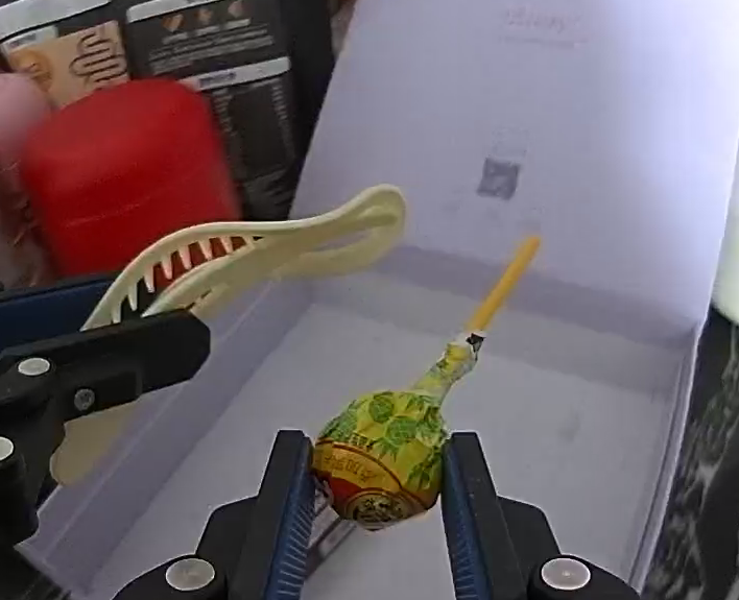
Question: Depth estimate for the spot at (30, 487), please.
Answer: 9.9 cm

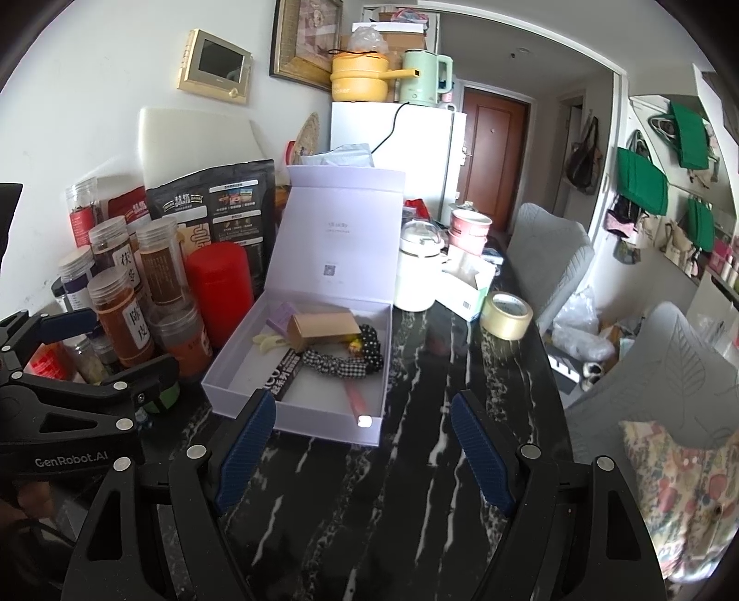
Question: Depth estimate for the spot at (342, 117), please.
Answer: 88.6 cm

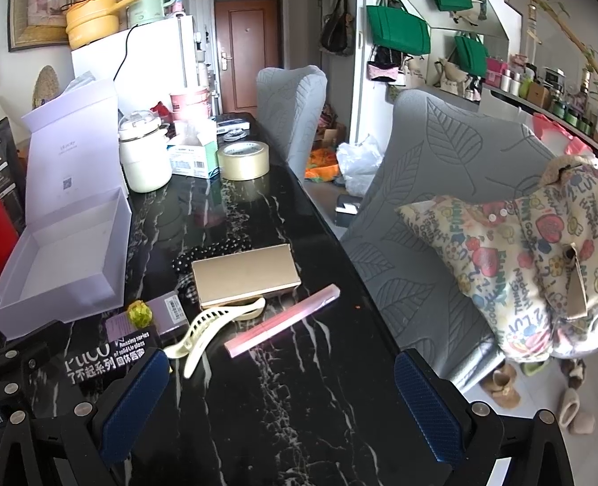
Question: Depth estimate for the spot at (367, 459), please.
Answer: 16.2 cm

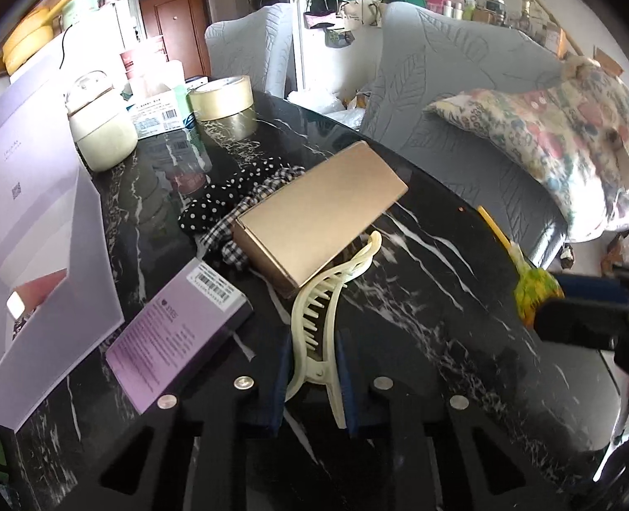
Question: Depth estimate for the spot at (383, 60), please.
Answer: 34.0 cm

